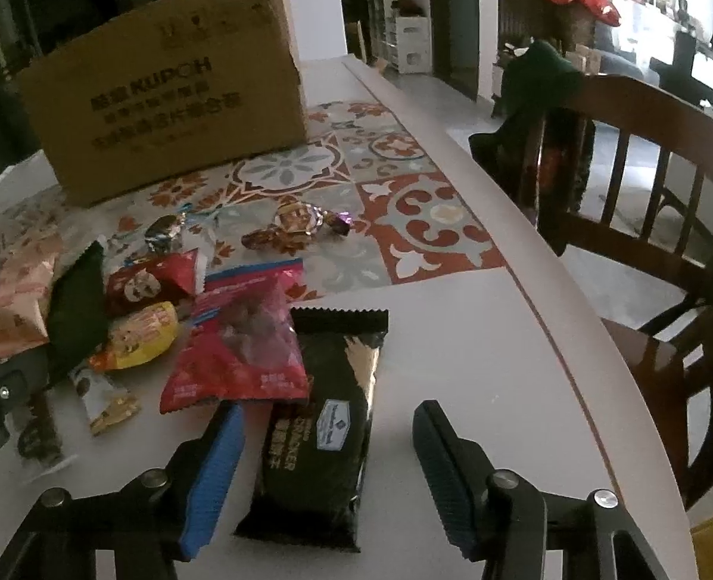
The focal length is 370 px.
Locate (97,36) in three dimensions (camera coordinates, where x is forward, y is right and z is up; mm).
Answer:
(167, -180, 188)

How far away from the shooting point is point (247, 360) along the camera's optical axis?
0.413ft

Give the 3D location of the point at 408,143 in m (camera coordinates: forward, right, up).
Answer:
(0.279, 0.043, 0.118)

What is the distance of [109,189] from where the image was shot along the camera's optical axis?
263mm

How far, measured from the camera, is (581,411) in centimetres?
12.1

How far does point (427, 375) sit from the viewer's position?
139mm

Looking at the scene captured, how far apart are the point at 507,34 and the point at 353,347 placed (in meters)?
2.563

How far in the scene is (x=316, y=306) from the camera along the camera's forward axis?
0.167 m

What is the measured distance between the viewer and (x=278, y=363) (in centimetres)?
12.6

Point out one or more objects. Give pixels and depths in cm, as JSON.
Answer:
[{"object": "black cracker pack", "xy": [324, 422], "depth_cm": 11.7}, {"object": "yellow snack", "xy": [139, 339], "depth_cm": 13.7}, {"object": "pink bag", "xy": [240, 345], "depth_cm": 13.0}, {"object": "wooden chair", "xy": [628, 240], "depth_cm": 34.6}]

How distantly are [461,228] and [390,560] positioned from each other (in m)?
0.167

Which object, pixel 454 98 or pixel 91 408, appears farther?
pixel 454 98

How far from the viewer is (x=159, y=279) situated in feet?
0.534

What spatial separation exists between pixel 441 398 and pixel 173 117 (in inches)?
10.47

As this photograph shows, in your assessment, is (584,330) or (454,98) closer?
(584,330)

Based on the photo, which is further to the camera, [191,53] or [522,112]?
[522,112]

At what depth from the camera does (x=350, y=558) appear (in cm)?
9.3

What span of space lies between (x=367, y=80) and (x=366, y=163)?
25.0cm
